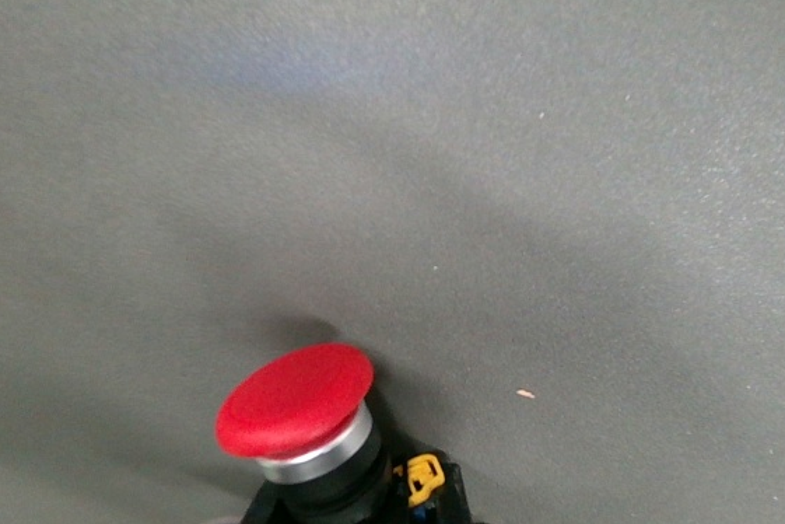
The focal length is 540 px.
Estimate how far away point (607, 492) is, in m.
0.16
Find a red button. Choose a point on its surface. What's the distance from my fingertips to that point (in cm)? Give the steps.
Where the fingertips would meet: at (367, 516), depth ~ 16.4 cm
Red button: at (293, 404), depth ~ 11.8 cm
Ahead = object depth - fingertip depth = 11.8 - 16.4 = -4.6 cm
Right of the fingertips ~ -1.3 cm
Down from the fingertips ~ -4.2 cm
Distance = sqrt(ahead**2 + right**2 + down**2) = sqrt((-4.6)**2 + (-1.3)**2 + (-4.2)**2) = 6.4 cm
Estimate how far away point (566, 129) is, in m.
0.12
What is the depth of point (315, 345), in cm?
13.8
